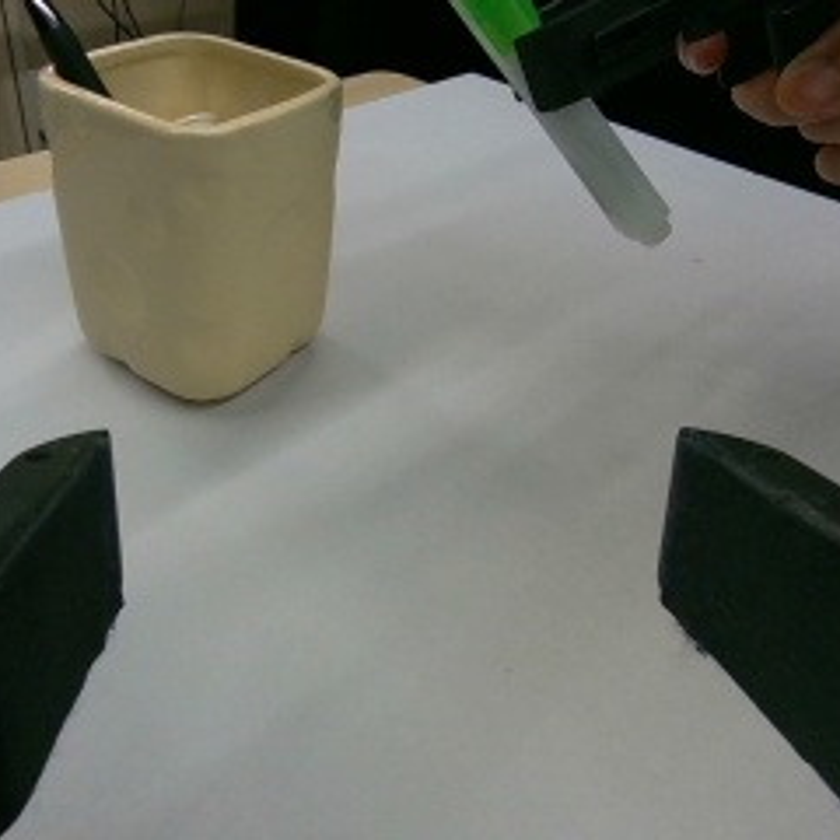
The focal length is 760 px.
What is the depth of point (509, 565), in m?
0.257
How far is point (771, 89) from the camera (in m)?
0.228
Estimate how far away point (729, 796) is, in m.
0.203
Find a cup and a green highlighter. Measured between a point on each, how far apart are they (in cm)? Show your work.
Cup: pixel (194, 159), depth ≈ 23.9 cm
Green highlighter: pixel (603, 169), depth ≈ 24.3 cm
Difference across the image ≈ 13.0 cm
Depth difference = 24.3 − 23.9 = 0.4 cm
Total distance = √(difference across the image² + depth difference²) = √(13.0² + 0.4²) = 13.0 cm
